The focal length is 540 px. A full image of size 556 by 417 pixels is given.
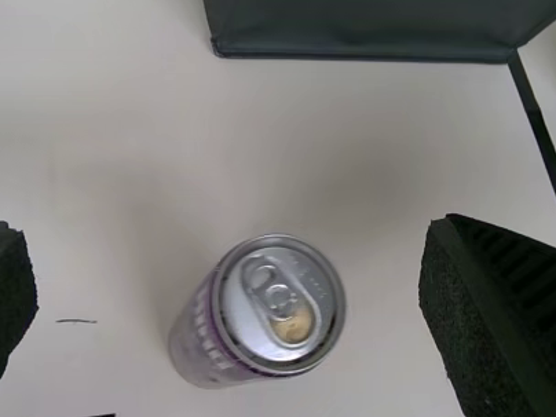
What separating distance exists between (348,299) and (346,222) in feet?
0.189

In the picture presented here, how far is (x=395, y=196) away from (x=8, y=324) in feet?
1.167

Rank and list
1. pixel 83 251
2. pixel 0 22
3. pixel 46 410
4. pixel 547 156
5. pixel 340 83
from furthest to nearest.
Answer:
pixel 547 156 > pixel 340 83 > pixel 0 22 > pixel 83 251 > pixel 46 410

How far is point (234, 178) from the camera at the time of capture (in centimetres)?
39.0

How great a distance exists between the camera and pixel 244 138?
40.3 centimetres

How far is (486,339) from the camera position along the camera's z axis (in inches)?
3.39

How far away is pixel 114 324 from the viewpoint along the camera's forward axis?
334 millimetres

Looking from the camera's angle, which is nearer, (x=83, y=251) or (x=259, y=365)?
(x=259, y=365)

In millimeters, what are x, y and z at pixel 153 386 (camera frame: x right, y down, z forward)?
(-76, 108, 330)

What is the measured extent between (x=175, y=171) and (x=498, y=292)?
12.18 inches

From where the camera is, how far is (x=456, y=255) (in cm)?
10.2

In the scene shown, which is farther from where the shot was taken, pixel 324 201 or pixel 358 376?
pixel 324 201

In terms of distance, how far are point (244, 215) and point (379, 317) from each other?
0.397 ft

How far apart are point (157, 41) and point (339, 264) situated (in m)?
0.218

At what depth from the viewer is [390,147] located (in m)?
0.440

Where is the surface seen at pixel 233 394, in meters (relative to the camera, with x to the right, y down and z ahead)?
(-0.029, 0.117, 0.343)

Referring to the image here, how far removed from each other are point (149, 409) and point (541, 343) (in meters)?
0.290

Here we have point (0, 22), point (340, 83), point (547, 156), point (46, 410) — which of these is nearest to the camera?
point (46, 410)

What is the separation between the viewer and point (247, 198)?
1.274 feet

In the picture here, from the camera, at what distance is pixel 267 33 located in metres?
0.408

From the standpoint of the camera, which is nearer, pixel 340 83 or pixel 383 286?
pixel 383 286

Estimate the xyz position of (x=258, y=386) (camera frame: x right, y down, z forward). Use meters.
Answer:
(-0.013, 0.114, 0.350)

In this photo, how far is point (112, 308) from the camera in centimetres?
33.6
